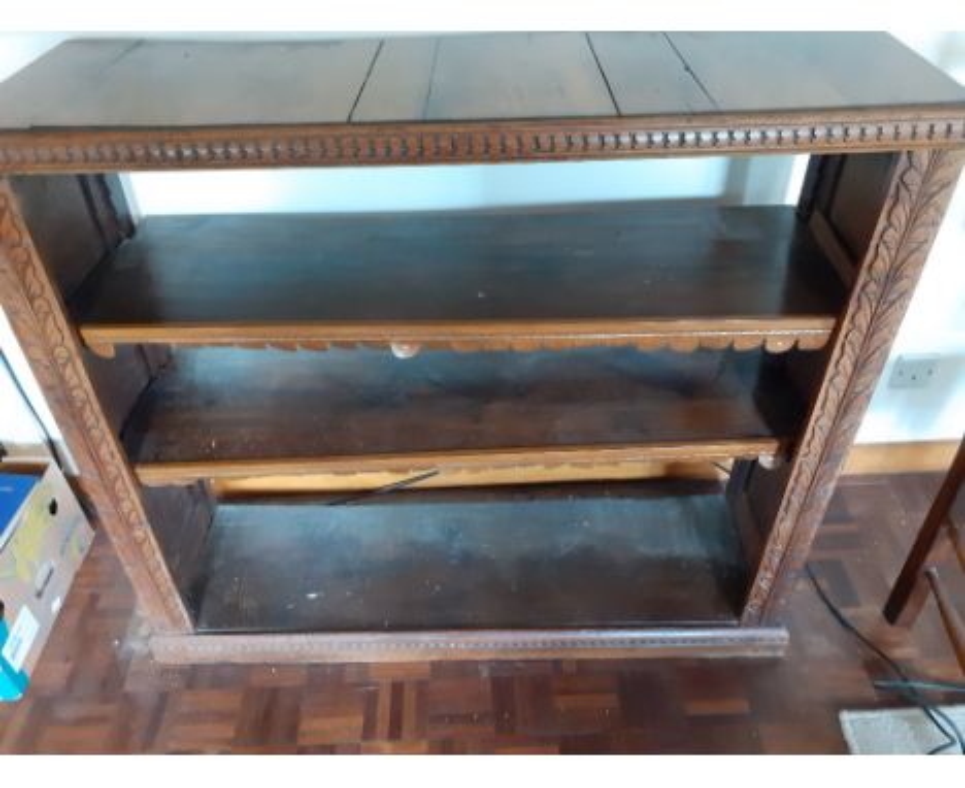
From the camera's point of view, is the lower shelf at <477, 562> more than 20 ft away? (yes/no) No.
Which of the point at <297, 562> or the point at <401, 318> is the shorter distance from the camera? The nearer one is the point at <401, 318>.
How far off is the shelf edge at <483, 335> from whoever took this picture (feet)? I'd say 5.1 ft.
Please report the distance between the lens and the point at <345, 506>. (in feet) About 7.3 ft from the camera.
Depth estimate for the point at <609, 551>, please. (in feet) About 7.0 ft.
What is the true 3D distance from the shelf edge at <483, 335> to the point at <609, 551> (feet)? They're about 2.4 ft apart.
